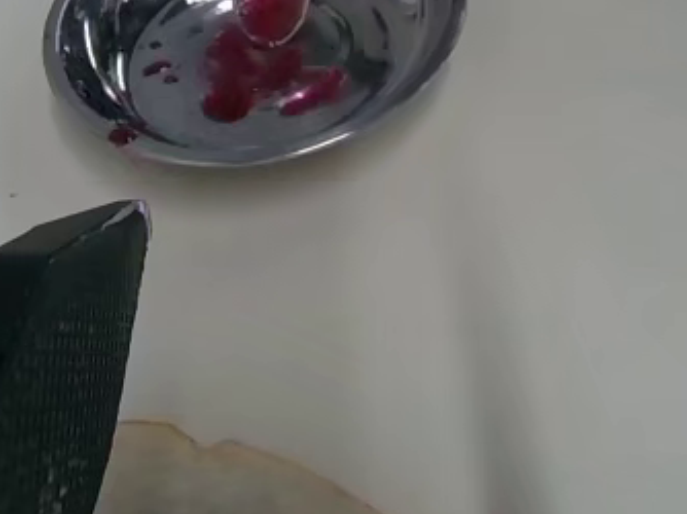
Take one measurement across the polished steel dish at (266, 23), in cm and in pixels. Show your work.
Physical span ≈ 13.7 cm
Edges: (44, 48), (464, 2)
Apparent span = √((464 - 44)² + (48 - 2)²) = 423 px
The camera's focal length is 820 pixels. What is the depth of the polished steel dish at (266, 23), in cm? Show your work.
Distance from the camera = focal length × physical span / apparent span = 820 × 13.7 / 423 = 26.6 cm
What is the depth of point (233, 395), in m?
0.20
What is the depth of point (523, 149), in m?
0.25
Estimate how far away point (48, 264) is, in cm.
7.3
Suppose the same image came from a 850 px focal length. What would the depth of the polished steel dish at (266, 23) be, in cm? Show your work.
Distance from the camera = focal length × physical span / apparent span = 850 × 13.7 / 423 = 27.5 cm
